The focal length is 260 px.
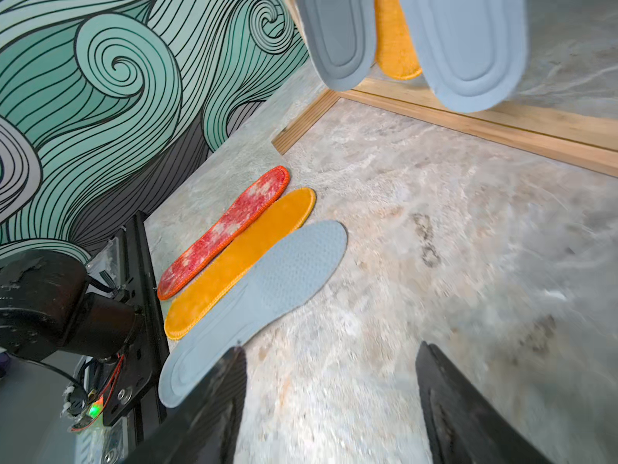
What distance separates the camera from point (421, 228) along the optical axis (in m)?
0.230

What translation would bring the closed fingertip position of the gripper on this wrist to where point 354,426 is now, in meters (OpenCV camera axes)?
(0.024, 0.075, 0.084)

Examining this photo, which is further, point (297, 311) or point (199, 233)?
point (199, 233)

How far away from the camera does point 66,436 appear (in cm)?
33.1

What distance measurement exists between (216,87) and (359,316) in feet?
1.889

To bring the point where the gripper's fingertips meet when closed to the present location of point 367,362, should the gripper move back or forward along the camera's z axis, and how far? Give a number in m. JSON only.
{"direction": "forward", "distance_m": 0.101}

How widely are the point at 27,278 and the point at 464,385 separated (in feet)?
1.218

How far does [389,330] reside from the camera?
0.199 meters

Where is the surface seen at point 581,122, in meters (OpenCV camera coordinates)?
(0.193, -0.072, 0.168)

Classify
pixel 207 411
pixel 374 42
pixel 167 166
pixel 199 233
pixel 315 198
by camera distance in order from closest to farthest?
pixel 207 411 < pixel 374 42 < pixel 315 198 < pixel 199 233 < pixel 167 166

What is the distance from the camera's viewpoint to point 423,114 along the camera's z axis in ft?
0.932

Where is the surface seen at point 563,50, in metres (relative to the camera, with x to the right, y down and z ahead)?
(0.270, -0.180, 0.253)

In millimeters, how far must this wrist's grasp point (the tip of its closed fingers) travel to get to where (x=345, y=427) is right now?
118

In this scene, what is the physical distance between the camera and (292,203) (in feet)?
1.116

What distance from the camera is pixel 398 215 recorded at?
25.1 centimetres

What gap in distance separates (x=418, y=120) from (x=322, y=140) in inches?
5.45

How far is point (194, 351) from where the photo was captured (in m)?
0.293

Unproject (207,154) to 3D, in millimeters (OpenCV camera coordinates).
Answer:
(-238, -172, 640)

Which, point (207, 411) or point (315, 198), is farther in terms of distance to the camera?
point (315, 198)

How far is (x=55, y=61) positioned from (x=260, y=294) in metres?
0.527

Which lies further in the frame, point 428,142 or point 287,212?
point 287,212

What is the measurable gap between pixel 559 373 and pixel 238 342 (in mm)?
251

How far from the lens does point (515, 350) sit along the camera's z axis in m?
0.154

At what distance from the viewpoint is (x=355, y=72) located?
0.264 m

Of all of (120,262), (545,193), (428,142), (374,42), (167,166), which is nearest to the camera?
(545,193)

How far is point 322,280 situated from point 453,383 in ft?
0.592

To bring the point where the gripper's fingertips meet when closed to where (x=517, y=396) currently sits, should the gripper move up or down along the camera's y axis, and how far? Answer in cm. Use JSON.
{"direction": "down", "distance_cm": 3.9}
